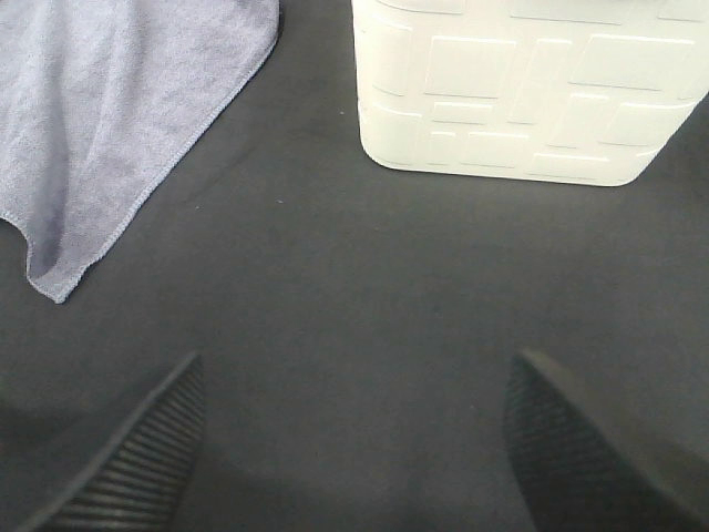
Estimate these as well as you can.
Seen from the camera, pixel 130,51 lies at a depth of 492 mm.
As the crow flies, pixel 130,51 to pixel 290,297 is 287 mm.
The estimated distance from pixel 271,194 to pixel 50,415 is 198 mm.
